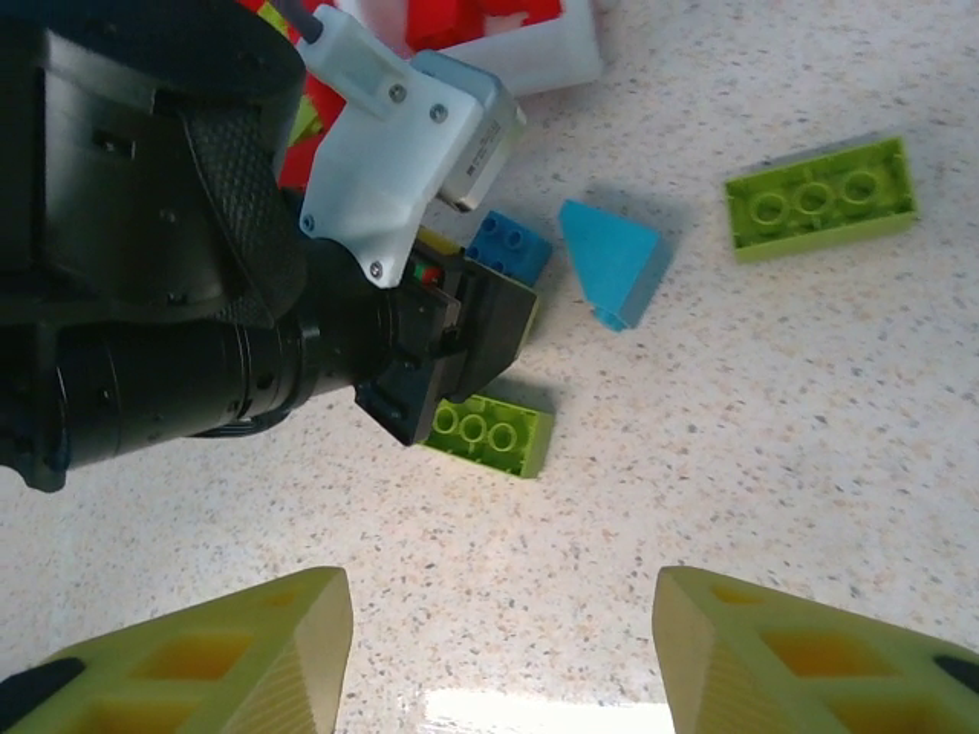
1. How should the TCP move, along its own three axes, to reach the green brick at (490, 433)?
0.3 centimeters to the left, then 7.6 centimeters down, then 17.0 centimeters forward
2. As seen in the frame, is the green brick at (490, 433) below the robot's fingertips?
no
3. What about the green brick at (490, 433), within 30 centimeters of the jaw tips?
yes
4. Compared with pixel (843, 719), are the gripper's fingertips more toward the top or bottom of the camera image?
top
